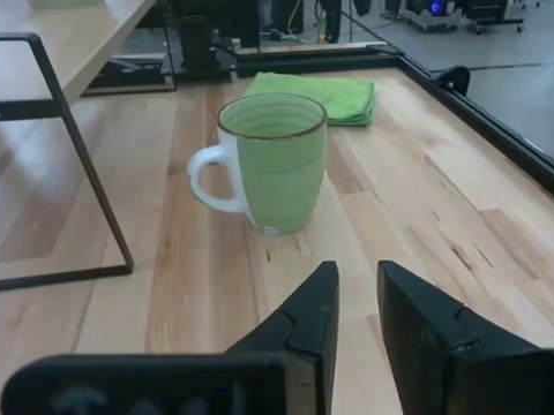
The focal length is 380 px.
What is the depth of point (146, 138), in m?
0.484
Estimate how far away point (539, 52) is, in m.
3.678
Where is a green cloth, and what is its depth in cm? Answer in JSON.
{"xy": [344, 96], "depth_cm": 56.5}
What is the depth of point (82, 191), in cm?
39.1
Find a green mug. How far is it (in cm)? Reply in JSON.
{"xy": [269, 150], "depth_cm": 27.4}
